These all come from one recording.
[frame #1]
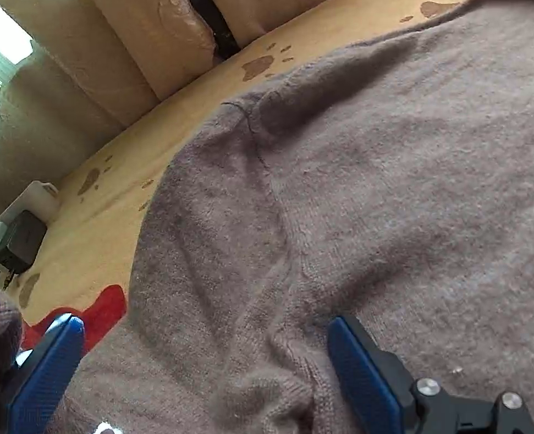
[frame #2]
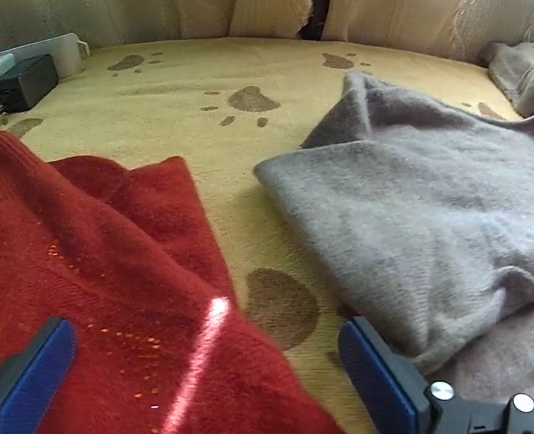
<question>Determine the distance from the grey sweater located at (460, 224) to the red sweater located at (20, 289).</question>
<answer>Just about 22.4cm.</answer>
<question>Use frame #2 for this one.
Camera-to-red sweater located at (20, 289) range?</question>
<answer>It's roughly 11.3cm from the lens.</answer>
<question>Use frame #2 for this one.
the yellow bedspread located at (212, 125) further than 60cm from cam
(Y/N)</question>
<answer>N</answer>
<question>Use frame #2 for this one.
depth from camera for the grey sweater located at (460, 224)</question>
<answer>Around 17.1cm.</answer>
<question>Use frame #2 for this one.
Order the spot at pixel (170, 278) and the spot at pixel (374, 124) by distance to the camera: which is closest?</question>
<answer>The spot at pixel (170, 278).</answer>
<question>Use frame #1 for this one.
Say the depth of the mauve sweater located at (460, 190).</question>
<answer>12.5cm from the camera.</answer>
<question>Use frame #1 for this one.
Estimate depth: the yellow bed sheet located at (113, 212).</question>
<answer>Approximately 27.5cm.</answer>
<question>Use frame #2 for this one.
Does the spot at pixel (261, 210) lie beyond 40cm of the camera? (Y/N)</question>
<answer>N</answer>
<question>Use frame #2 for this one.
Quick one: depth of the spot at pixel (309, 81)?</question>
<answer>Around 29.7cm.</answer>
